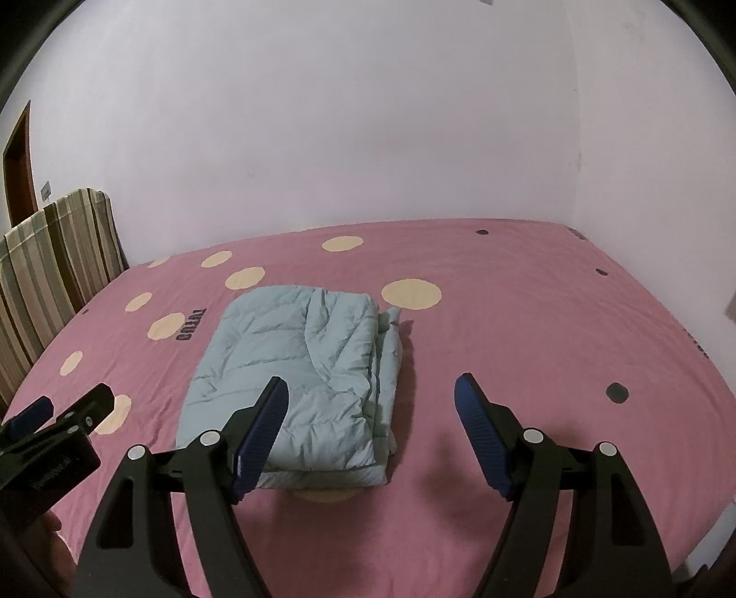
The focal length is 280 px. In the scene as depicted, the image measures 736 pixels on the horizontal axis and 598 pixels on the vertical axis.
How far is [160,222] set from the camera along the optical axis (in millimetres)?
870

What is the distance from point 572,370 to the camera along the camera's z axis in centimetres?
32.0

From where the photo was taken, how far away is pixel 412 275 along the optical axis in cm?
57.8

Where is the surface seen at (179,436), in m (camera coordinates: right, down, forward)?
(-0.207, 0.141, 0.240)

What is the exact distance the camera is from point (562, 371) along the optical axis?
0.323 metres

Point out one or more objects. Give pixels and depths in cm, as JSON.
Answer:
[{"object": "folded pale-blue puffer jacket", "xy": [295, 363], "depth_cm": 31.1}]

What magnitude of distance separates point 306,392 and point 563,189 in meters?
1.001

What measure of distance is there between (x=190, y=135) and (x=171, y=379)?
814mm

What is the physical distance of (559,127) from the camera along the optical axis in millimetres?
618

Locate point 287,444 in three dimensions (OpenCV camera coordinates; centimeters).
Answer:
(-7.2, 12.1, 22.8)

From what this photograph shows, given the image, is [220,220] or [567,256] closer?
[567,256]

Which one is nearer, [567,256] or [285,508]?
[285,508]

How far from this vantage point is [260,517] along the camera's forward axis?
215 mm

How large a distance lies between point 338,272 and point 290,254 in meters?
0.201

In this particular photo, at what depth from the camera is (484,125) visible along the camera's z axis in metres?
0.665

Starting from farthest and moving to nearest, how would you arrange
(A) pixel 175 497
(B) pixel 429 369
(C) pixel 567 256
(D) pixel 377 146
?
(D) pixel 377 146
(C) pixel 567 256
(B) pixel 429 369
(A) pixel 175 497

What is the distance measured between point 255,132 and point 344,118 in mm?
282

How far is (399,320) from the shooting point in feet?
1.514
